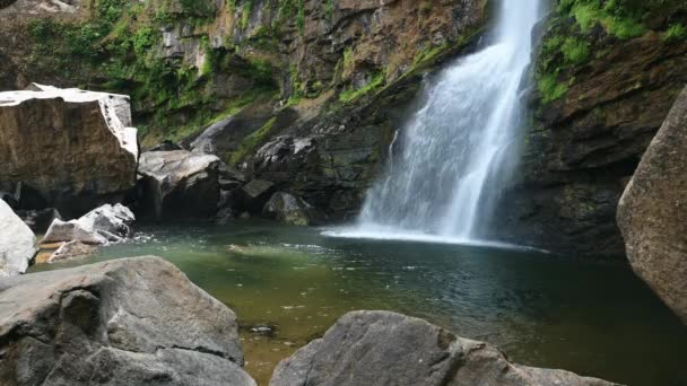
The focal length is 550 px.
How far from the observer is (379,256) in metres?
12.7

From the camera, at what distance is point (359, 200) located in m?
20.6

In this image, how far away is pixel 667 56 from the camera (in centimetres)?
1096

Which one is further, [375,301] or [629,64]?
[629,64]

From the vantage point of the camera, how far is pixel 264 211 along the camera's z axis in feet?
71.5

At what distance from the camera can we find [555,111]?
1311 cm

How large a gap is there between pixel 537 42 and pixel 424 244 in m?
6.39

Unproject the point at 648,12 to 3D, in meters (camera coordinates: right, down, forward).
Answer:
(6.28, -3.72, 11.30)

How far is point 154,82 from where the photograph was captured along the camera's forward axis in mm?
34094

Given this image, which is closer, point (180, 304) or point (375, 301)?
point (180, 304)

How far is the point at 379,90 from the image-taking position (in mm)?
23016

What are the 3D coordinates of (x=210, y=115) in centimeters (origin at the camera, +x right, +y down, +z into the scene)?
(-775, -452, 3198)

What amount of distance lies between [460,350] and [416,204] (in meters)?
14.9

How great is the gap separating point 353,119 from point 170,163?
730 cm

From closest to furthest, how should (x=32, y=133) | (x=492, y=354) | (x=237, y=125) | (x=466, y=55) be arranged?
(x=492, y=354) → (x=32, y=133) → (x=466, y=55) → (x=237, y=125)

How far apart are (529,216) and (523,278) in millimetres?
4501

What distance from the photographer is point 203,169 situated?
20.5 meters

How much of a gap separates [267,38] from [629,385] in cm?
2747

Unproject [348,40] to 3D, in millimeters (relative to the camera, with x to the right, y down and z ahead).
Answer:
(242, -7295, 26109)

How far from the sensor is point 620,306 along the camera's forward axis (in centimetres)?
827

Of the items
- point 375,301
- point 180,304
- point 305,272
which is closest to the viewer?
point 180,304

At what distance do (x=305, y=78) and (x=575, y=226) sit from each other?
18.0m
